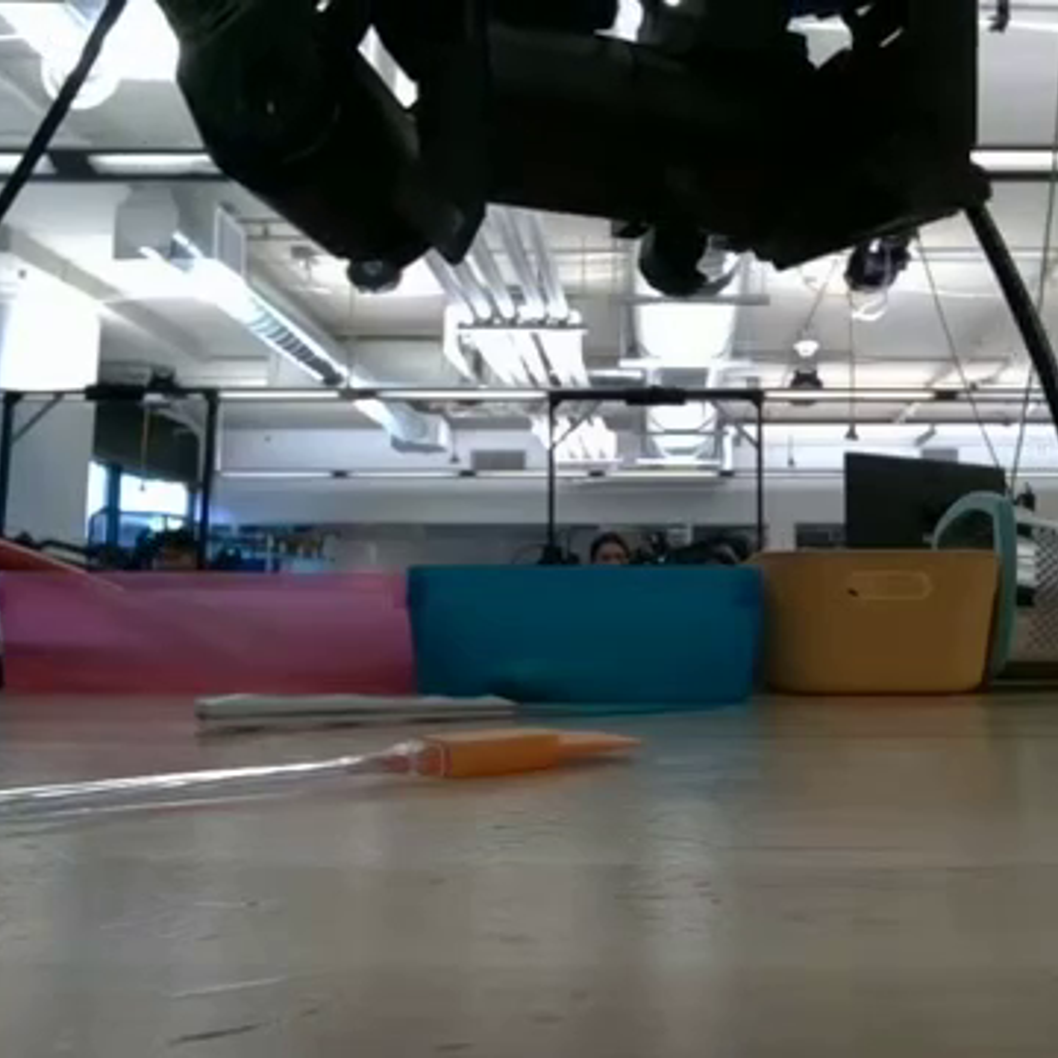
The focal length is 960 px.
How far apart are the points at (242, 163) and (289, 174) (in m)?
0.014
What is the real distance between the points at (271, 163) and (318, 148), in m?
0.016
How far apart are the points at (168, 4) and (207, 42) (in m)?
0.036
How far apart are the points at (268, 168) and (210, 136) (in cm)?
2.1
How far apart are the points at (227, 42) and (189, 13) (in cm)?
2.8
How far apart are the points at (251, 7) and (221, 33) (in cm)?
1.2
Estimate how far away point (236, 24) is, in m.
0.296
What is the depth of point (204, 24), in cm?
29.9
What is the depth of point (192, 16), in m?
0.306
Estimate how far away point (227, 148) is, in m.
0.292
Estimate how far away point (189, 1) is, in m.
0.316
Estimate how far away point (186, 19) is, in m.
0.308
